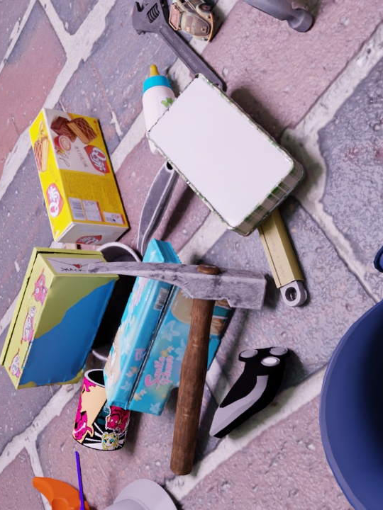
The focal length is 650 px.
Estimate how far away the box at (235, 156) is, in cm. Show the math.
Edge pixels: (171, 104), (274, 208)
Actual span across the line of sight ≈ 18.6 cm
Span in the image = √((274 − 171)² + (208 − 104)²) = 146 px
Depth = focal length × actual span / span in the image = 650 × 18.6 / 146 = 82.8 cm
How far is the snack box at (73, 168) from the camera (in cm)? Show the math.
Edge pixels: (62, 111), (94, 245)
Actual span across the line of sight ≈ 22.9 cm
Span in the image = √((94 − 62)² + (245 − 111)²) = 138 px
Depth = focal length × actual span / span in the image = 650 × 22.9 / 138 = 107.9 cm
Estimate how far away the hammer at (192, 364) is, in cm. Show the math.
Edge pixels: (175, 263), (175, 475)
Actual span across the line of sight ≈ 27.5 cm
Span in the image = 475 − 263 = 212 px
Depth = focal length × actual span / span in the image = 650 × 27.5 / 212 = 84.3 cm
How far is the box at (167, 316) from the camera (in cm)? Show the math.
Edge pixels: (170, 243), (110, 405)
Actual span across the line of sight ≈ 23.9 cm
Span in the image = √((170 − 110)² + (405 − 243)²) = 173 px
Depth = focal length × actual span / span in the image = 650 × 23.9 / 173 = 89.8 cm
